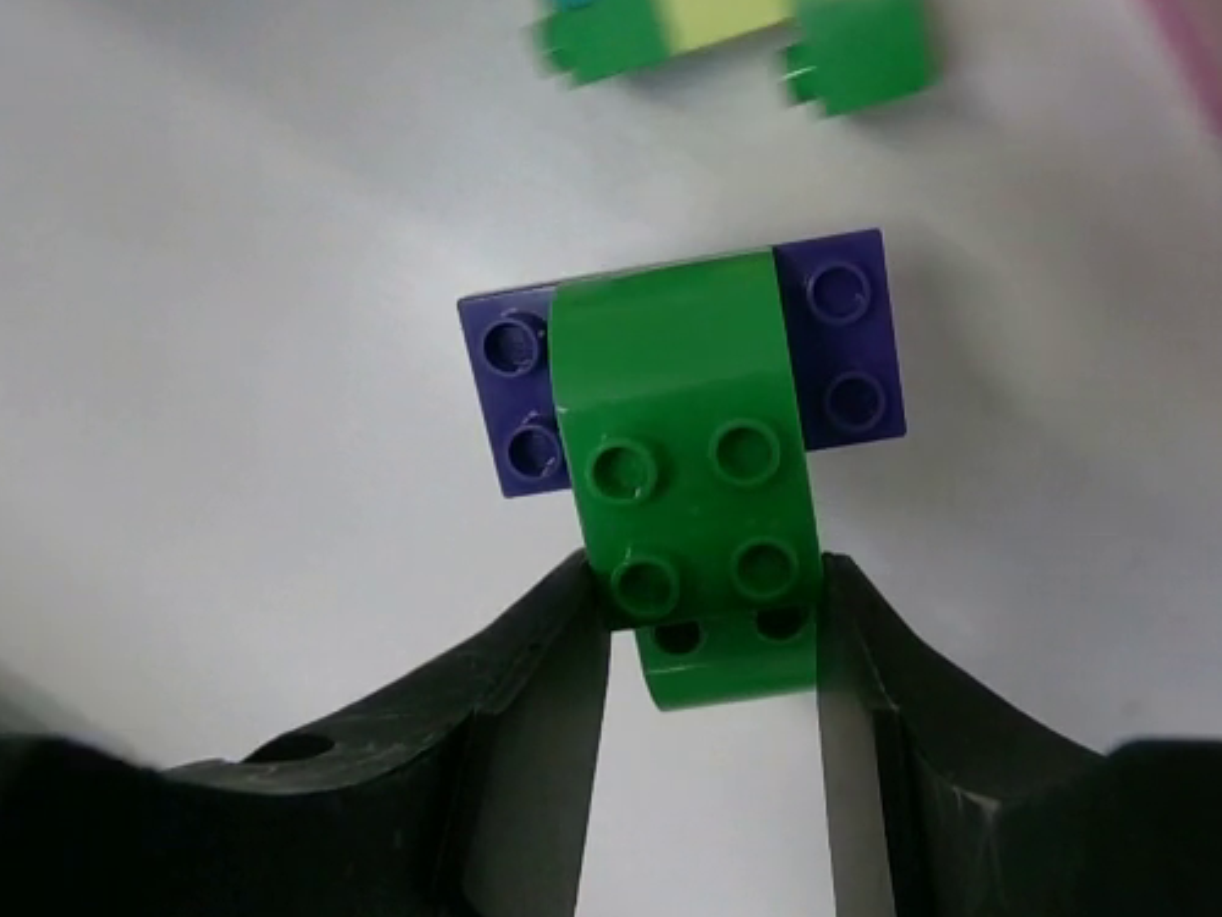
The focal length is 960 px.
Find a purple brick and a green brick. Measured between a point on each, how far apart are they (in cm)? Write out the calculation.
Purple brick: pixel (844, 336), depth ≈ 13.9 cm
Green brick: pixel (680, 468), depth ≈ 12.5 cm
Offset in the image plane ≈ 2.9 cm
Depth offset = 13.9 − 12.5 = 1.4 cm
Straight-line distance = √(offset in the image plane² + depth offset²) = √(2.9² + 1.4²) = 3.2 cm
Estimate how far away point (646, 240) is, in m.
0.196
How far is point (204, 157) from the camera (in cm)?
20.3
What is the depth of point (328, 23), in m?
0.189
